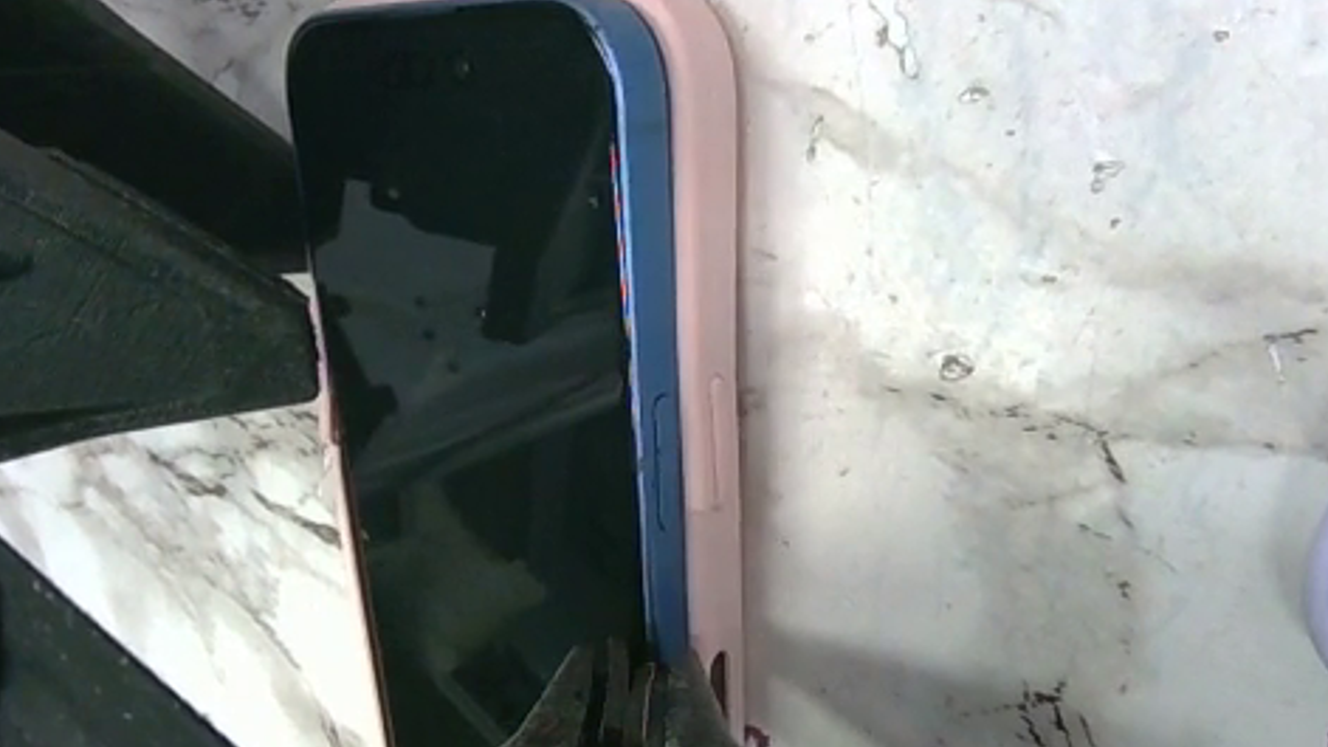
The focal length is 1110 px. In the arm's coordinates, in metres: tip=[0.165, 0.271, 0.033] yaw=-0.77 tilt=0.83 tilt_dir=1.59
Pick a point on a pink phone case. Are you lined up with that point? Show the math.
Pink phone case: at (680, 15)
Spot straight below the gripper: (729, 625)
Offset right in the image ≈ 0.005 m (measured in the arm's xy plane; from this camera angle, the point appears left of the landing spot)
Offset up in the image ≈ 0.081 m
Image right, in the arm's axes = (cos(yaw), sin(yaw)) = (cos(-0.77), sin(-0.77)) = (0.718, -0.696)
Image up, in the arm's axes = (-sin(yaw), cos(yaw)) = (0.696, 0.718)
Move = offset right × image right + offset up × image up = 0.005 × (0.718, -0.696) + 0.081 × (0.696, 0.718) = (0.060, 0.055) m
New position = tip + move = (0.165, 0.271) + (0.060, 0.055) = (0.225, 0.326) m
Distance to move = √(0.060² + 0.055²) = 0.081 m
Lined up (within 0.02 m)? 0.081 ≥ 0.02, so no
